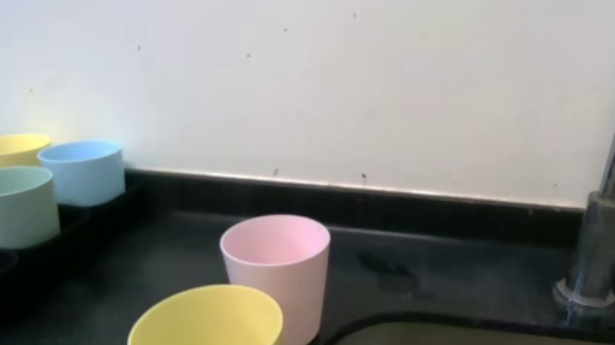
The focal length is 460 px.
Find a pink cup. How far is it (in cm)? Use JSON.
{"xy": [276, 245], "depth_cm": 35.7}
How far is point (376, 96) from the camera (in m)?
0.47
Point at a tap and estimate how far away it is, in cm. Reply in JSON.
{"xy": [611, 243], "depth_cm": 37.6}
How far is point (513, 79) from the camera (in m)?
0.44
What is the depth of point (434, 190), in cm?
50.4
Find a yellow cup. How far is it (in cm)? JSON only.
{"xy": [202, 344], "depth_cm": 27.3}
